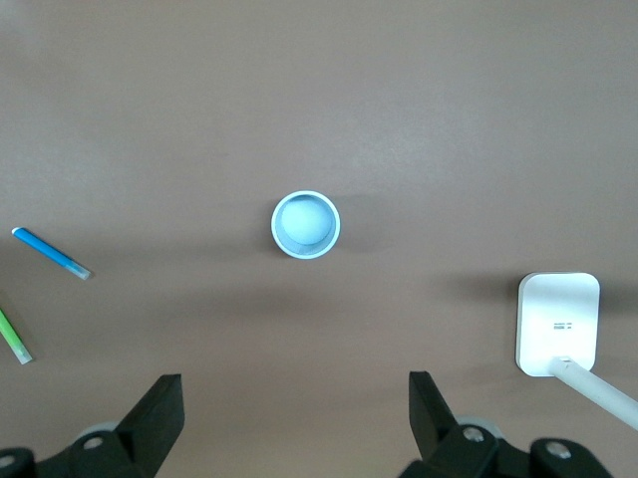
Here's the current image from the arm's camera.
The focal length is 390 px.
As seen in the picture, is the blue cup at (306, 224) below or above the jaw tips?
above
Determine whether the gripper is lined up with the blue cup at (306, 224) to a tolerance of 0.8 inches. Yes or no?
no
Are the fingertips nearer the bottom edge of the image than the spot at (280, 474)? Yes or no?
no
